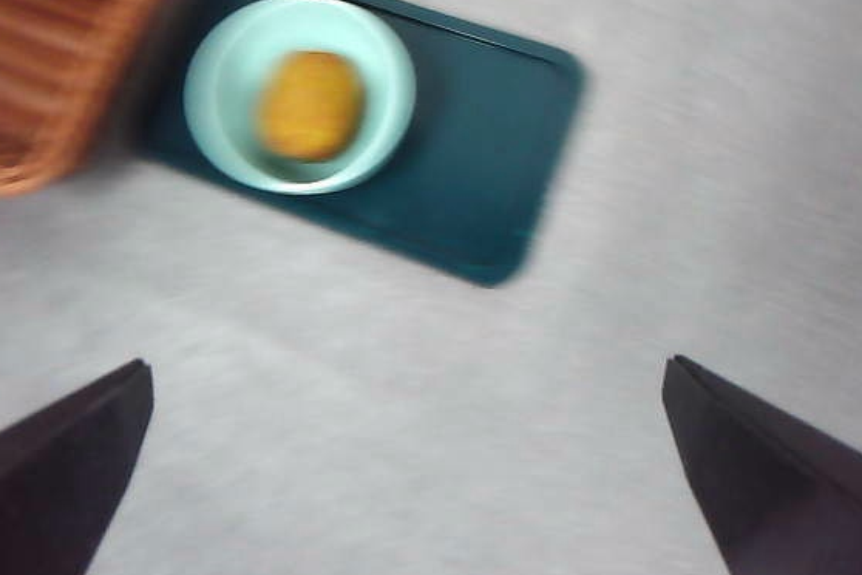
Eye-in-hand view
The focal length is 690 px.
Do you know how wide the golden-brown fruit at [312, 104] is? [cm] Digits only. 6.0
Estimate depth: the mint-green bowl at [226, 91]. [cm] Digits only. 40.9
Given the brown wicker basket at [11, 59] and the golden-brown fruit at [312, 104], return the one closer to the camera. golden-brown fruit
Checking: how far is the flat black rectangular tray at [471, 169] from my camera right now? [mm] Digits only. 433
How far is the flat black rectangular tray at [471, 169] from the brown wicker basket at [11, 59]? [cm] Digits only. 31.6
